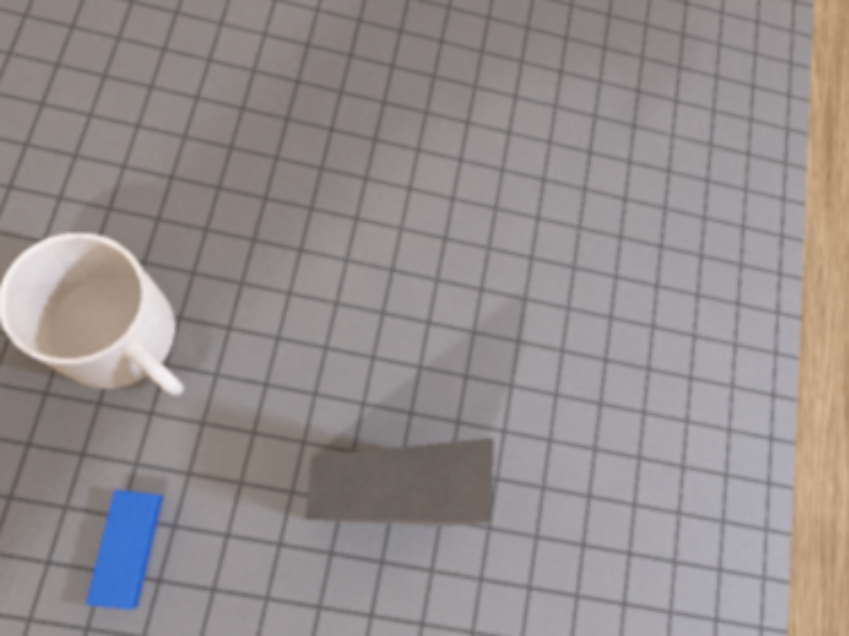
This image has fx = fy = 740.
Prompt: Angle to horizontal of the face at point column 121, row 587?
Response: 1 degree

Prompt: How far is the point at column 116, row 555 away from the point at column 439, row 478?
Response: 22.7 centimetres

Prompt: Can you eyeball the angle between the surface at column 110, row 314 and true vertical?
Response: 90 degrees

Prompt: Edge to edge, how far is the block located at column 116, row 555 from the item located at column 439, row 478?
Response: 9.6 centimetres

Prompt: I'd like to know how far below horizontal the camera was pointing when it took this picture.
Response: 73 degrees

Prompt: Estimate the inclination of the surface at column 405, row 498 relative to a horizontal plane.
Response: 57 degrees

